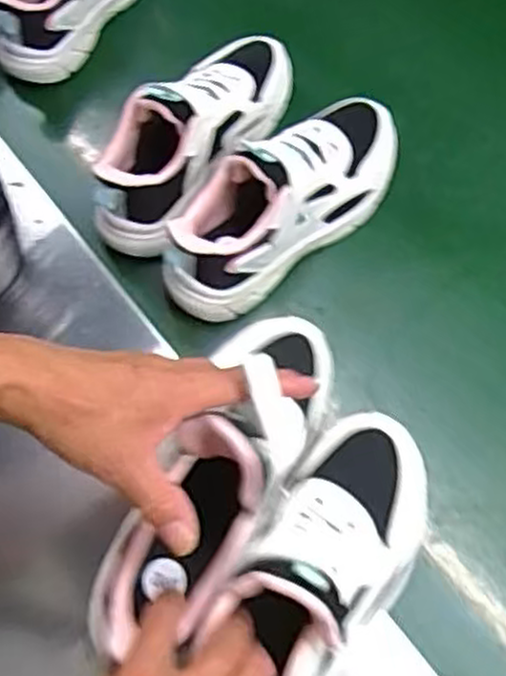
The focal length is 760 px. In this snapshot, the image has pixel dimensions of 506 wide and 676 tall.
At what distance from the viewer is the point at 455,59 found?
2.517 ft

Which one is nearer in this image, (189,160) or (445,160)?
(189,160)

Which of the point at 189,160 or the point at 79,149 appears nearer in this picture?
the point at 189,160

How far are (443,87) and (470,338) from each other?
0.911 feet

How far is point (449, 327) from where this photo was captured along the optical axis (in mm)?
655

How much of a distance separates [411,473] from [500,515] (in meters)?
0.11

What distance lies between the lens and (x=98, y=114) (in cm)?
81.3

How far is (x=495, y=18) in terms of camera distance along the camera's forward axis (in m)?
0.78

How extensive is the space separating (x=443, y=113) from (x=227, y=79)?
0.23 metres

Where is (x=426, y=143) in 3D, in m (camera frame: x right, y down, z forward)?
(0.172, -0.193, 0.721)

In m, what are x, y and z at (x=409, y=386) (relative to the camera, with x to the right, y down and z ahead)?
(0.130, 0.036, 0.641)

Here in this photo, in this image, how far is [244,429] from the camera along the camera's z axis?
0.47 meters

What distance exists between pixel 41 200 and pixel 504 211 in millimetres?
421

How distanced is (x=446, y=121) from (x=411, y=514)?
392 millimetres

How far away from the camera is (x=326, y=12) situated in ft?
2.65

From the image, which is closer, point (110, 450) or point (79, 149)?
point (110, 450)

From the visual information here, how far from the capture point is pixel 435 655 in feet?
1.88

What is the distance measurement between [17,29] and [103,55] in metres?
0.10

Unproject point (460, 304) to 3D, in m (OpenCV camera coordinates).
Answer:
(0.182, -0.032, 0.660)

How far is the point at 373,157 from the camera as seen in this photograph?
2.172 ft

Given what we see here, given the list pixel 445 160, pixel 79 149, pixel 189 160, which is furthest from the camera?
pixel 79 149

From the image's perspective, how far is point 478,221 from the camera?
0.68 metres

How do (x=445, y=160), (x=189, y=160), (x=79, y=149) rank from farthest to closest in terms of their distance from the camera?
(x=79, y=149) > (x=445, y=160) > (x=189, y=160)
